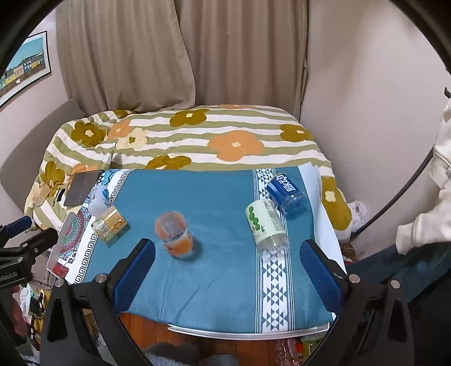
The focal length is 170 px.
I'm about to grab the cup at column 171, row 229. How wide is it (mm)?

around 50 mm

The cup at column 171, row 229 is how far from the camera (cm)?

around 27.3 cm

